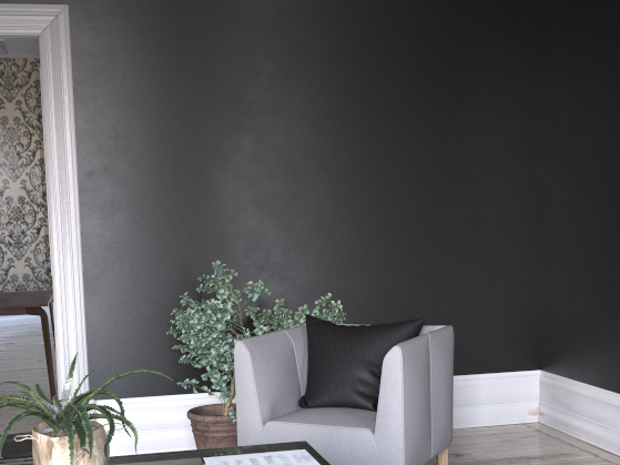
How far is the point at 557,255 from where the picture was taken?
595cm

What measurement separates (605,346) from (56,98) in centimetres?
334

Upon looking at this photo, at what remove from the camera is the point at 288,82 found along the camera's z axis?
5.83m

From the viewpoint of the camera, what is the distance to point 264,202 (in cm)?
579

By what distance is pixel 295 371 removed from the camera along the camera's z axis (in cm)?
451

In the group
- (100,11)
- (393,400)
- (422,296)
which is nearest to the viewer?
(393,400)

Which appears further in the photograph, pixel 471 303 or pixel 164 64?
pixel 471 303

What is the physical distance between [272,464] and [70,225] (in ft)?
10.2

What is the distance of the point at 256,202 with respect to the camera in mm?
5782

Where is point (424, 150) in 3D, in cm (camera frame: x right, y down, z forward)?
(69, -49, 601)

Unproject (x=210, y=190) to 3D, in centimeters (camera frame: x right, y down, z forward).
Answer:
(-58, -24, 572)

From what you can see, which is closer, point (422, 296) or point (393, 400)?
point (393, 400)

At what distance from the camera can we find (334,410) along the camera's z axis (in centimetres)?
426

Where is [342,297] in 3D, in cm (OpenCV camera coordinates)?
(19, 39, 590)

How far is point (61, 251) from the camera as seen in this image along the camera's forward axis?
5.53 metres

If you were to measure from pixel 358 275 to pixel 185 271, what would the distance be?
104 centimetres

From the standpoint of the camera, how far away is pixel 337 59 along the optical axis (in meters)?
5.89

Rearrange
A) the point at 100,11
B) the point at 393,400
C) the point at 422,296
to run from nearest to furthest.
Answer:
1. the point at 393,400
2. the point at 100,11
3. the point at 422,296

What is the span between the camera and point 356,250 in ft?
19.4

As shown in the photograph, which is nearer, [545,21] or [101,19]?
[101,19]

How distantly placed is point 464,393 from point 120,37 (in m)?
2.93

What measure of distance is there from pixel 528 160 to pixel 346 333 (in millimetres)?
2276

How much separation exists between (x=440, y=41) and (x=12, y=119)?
368 inches
